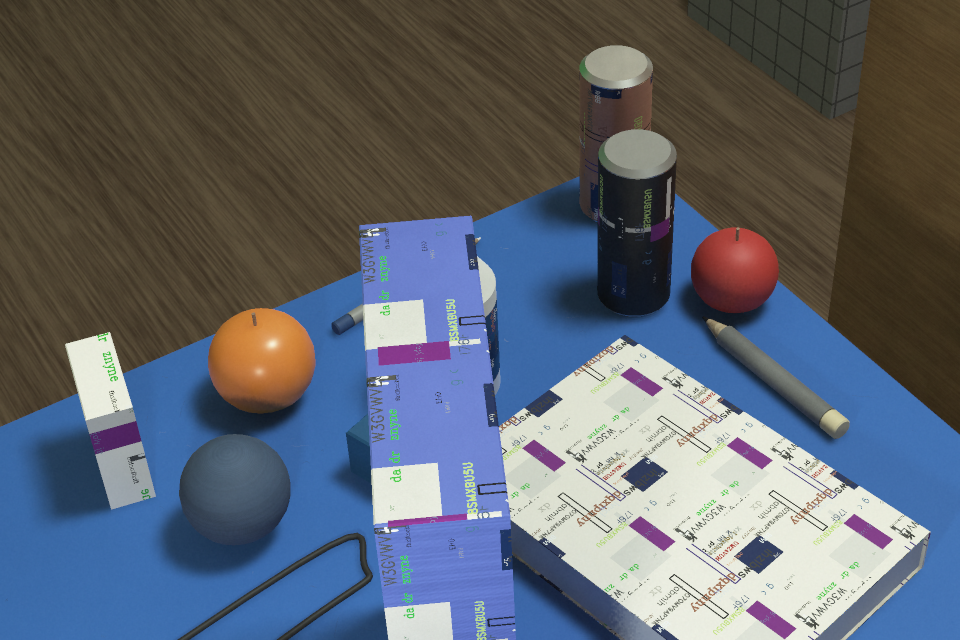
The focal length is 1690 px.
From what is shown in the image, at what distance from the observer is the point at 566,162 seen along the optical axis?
2576 mm

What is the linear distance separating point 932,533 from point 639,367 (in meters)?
0.217

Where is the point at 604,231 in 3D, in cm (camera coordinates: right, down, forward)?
(8.7, -6.2, 117.6)

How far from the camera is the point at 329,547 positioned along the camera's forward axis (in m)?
1.070

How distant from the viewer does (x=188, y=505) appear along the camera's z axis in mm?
1044

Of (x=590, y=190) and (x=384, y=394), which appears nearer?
(x=384, y=394)

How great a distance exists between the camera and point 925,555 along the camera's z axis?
103.5cm

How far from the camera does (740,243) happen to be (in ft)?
3.890

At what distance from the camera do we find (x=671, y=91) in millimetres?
2700

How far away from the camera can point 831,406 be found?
1128 millimetres

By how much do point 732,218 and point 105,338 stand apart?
4.930 ft

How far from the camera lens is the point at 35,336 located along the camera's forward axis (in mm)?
2339

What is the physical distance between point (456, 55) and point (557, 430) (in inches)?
70.21

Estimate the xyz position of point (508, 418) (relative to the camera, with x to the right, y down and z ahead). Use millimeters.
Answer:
(19, 67, 1150)

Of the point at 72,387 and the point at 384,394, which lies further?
the point at 72,387

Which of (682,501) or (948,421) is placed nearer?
(682,501)

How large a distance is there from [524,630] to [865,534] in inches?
8.41
